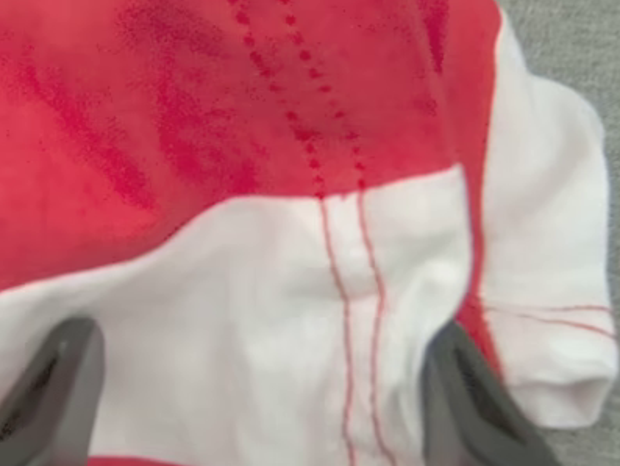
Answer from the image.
camera to pixel x=71, y=161 distance pls
[A] 3.9 inches
[B] 1.0 inches
[C] 2.0 inches
[D] 0.5 inches
[A] 3.9 inches
Camera-to-pixel x=30, y=80 range?
[A] 3.9 inches
[B] 9.7 inches
[C] 6.2 inches
[A] 3.9 inches
Could you work out the distance between pixel x=30, y=80 and pixel x=564, y=383?
[A] 3.6 inches
[B] 1.8 inches
[C] 7.1 inches
[A] 3.6 inches
What's the camera depth reading for pixel x=564, y=383?
[A] 2.9 inches
[B] 13.3 inches
[C] 8.1 inches
[D] 4.9 inches
[D] 4.9 inches
How far from pixel x=3, y=230 is pixel x=49, y=61?
0.9 inches
At what distance from the camera does pixel x=36, y=410 appear?
[A] 12.5 inches
[B] 6.5 inches
[C] 3.4 inches
[C] 3.4 inches
